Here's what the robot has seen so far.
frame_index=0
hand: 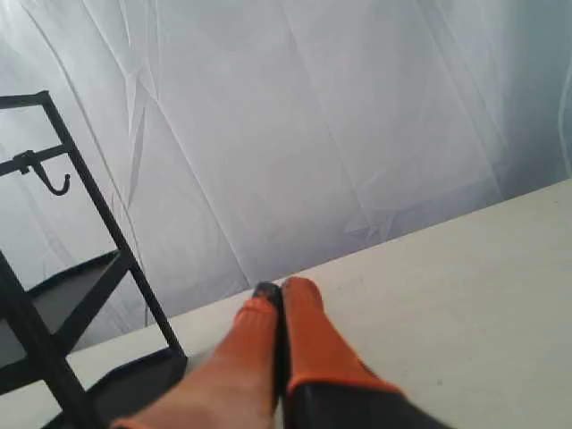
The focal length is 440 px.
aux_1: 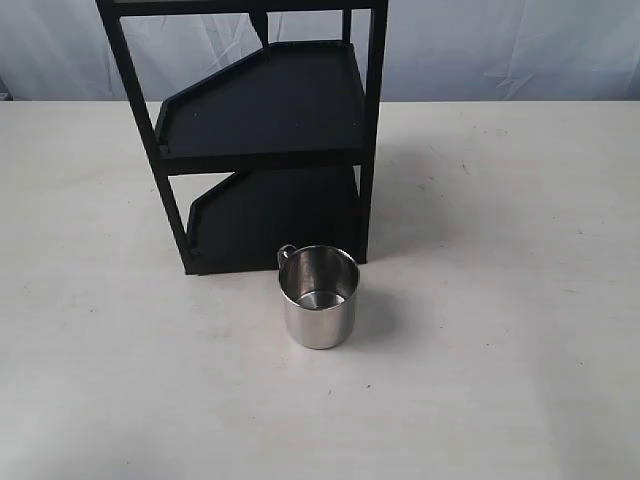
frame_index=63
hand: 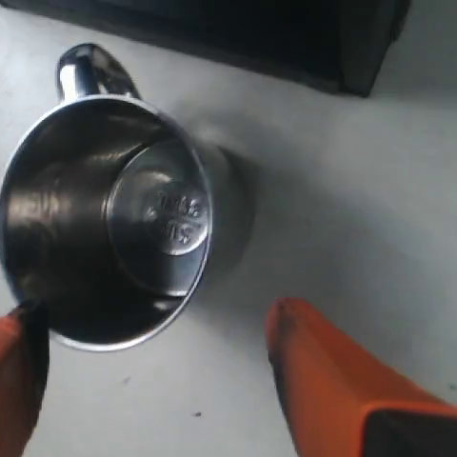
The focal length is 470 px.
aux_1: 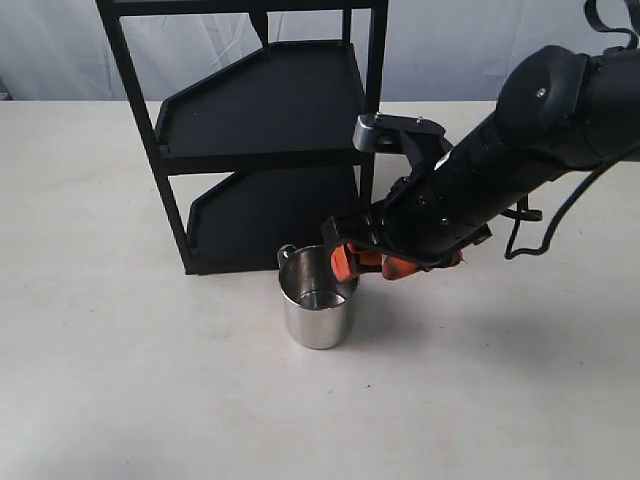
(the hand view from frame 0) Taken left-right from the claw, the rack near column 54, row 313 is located 8.3in to the left.
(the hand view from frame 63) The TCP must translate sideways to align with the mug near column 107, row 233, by 1.1in to the left.
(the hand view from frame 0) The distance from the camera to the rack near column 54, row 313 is 16.3in.
